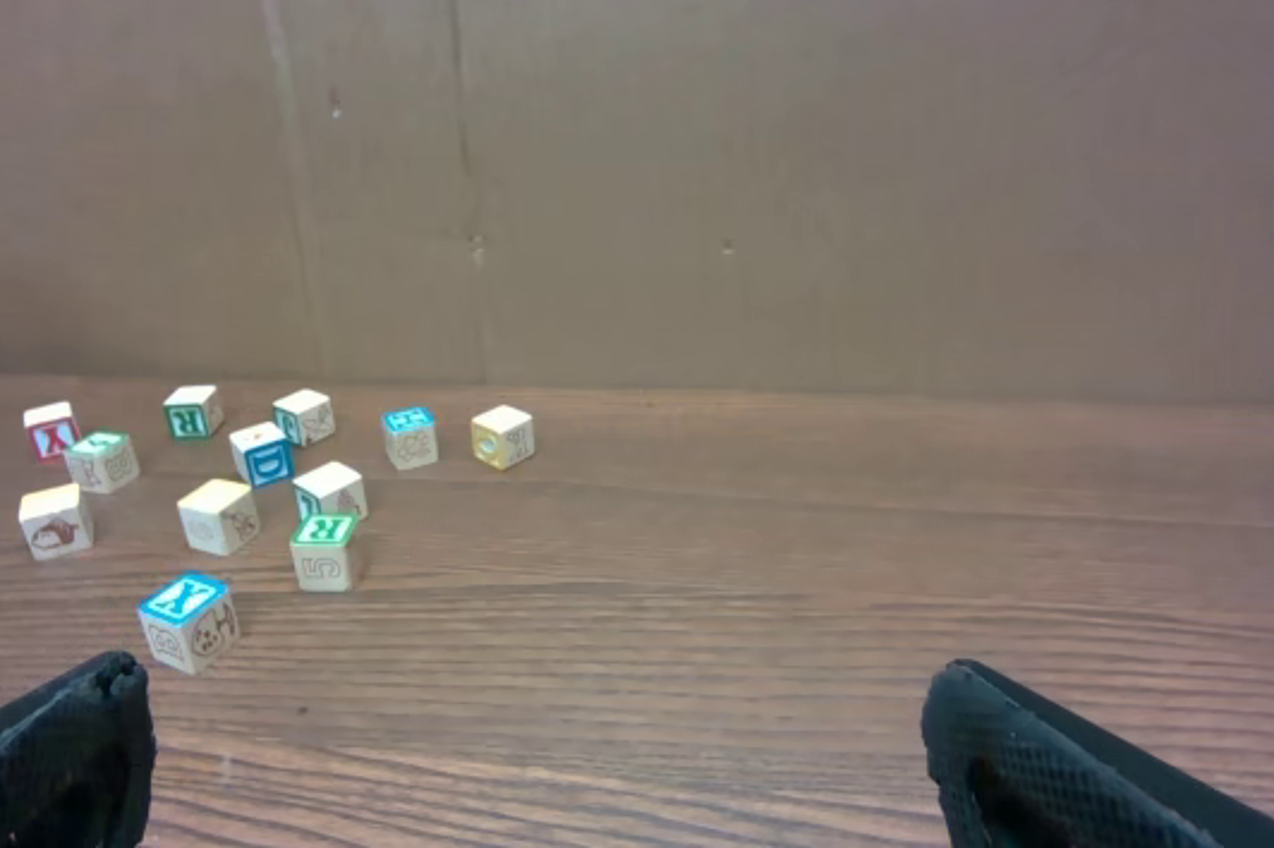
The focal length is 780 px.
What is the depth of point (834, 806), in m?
0.29
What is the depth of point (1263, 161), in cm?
50.1
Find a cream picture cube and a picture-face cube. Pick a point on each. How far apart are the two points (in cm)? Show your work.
Cream picture cube: pixel (219, 513), depth ≈ 43.3 cm
Picture-face cube: pixel (101, 456), depth ≈ 50.6 cm
Gap in the image plane ≈ 11.3 cm
Depth gap = 50.6 − 43.3 = 7.3 cm
Distance = √(gap in the image plane² + depth gap²) = √(11.3² + 7.3²) = 13.5 cm
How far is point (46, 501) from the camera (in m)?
0.45
